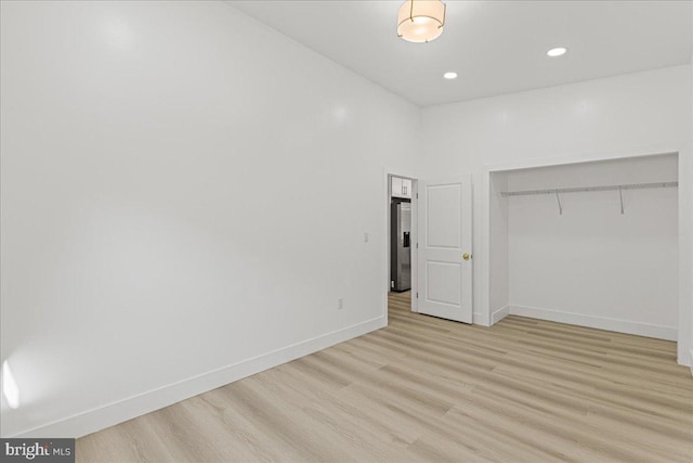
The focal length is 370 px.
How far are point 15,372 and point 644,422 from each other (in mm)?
3926

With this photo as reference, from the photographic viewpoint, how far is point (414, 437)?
232 cm

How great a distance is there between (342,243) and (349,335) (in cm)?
108

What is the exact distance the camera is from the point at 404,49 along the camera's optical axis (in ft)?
12.3

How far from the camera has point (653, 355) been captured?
380 cm

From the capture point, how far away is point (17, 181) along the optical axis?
2.08 meters

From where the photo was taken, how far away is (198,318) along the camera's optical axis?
9.49 ft

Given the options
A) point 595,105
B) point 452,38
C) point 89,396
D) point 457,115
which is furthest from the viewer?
point 457,115

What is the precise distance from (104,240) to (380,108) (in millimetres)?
3509

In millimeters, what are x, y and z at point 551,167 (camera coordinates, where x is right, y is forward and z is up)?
(2725, 4918, 848)

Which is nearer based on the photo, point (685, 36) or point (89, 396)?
point (89, 396)

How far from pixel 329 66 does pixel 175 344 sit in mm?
3124

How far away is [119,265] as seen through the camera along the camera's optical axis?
2467mm

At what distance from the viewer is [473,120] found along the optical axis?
5.14 meters

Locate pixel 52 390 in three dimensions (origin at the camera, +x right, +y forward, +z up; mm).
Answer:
(-1741, 2193, -943)

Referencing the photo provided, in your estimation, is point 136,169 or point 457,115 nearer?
point 136,169

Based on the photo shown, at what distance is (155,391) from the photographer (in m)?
2.64

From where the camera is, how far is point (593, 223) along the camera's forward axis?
476cm

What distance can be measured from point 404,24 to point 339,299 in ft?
9.13

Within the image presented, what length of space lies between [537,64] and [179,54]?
3.60 meters

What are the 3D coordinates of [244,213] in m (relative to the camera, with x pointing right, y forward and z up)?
(-0.88, 3.18, 0.16)

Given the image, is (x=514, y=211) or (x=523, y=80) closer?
(x=523, y=80)

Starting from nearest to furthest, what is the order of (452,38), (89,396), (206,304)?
(89,396), (206,304), (452,38)
